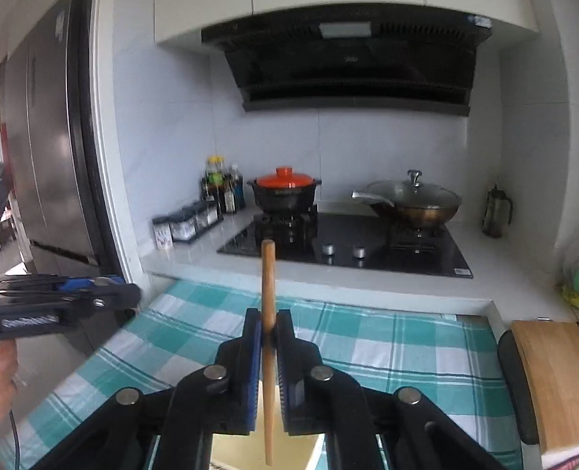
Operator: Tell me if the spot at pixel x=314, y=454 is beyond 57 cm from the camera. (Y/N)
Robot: N
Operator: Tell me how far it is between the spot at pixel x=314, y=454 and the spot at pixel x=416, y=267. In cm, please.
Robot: around 59.9 cm
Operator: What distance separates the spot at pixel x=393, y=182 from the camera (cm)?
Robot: around 85.6 cm
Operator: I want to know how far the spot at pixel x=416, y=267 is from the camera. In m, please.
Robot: around 0.721 m
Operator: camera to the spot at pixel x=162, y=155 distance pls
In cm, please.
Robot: around 90.5 cm
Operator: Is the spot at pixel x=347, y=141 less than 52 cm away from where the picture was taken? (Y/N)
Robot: N
